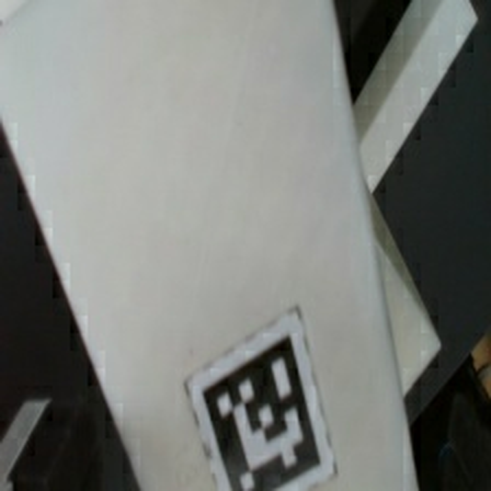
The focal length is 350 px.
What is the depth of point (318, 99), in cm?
6.1
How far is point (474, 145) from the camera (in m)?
0.24
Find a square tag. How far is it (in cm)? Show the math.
Pixel: (257, 408)
Endpoints: (200, 423), (317, 396)
Apparent size = √((317 − 200)² + (423 − 396)²) = 120 px
Real size ≈ 2.5 cm
Depth = focal length × real size ÷ apparent size = 350 × 2.5 ÷ 120 = 7.3 cm
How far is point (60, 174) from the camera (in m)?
0.06
